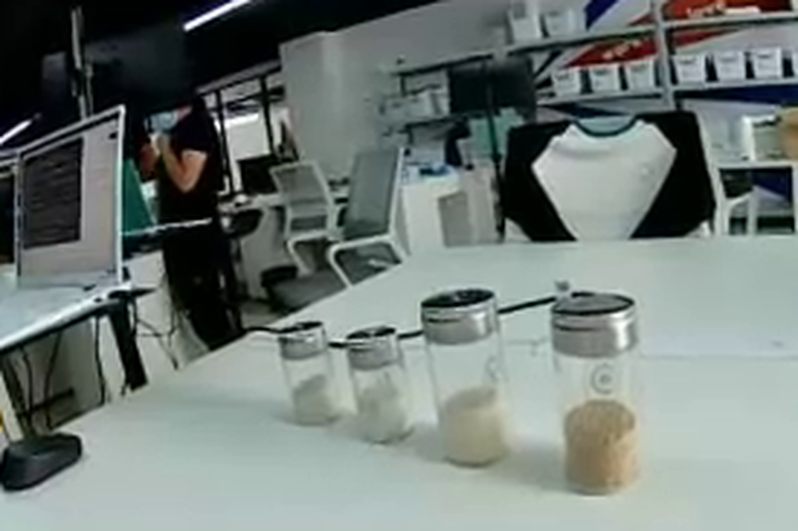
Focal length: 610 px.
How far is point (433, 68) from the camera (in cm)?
542.7
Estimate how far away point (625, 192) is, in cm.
125.5
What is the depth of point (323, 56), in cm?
544.6
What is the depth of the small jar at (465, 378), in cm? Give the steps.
True size ≈ 4.9 cm
Endpoints: (433, 383), (502, 373)
Apparent size = √((502 - 433)² + (383 - 373)²) = 70 px
Depth = focal length × true size / apparent size = 610 × 4.9 / 70 = 42.7 cm
